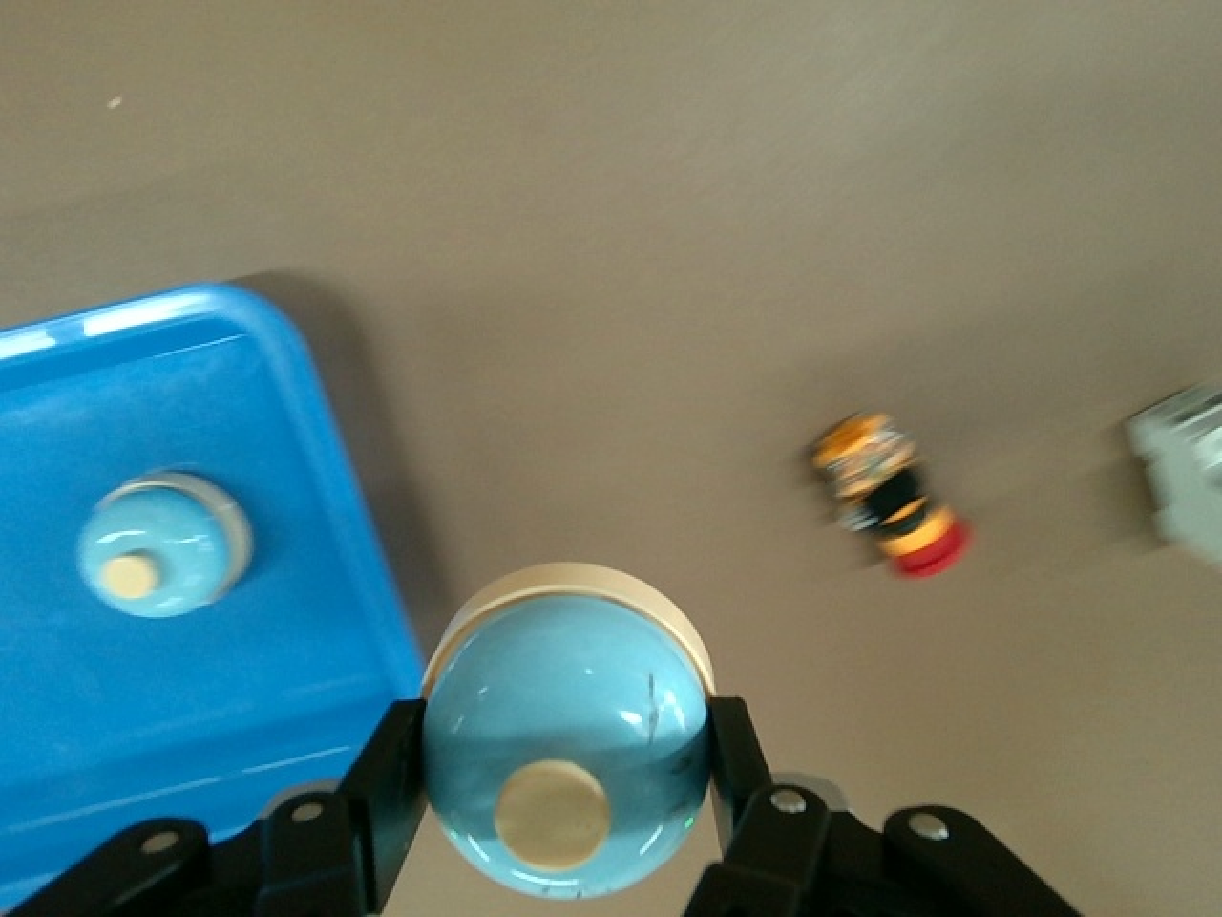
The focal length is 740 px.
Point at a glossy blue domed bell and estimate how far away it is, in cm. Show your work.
Pixel: (566, 749)
Opposite edges: (422, 731), (707, 731)
Size in pixels = 707 - 422 = 285 px
Real size ≈ 5.3 cm
Depth = focal length × real size / size in pixels = 740 × 5.3 / 285 = 13.8 cm
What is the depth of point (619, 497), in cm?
35.7
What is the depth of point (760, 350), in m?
0.340
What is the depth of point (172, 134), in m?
0.294
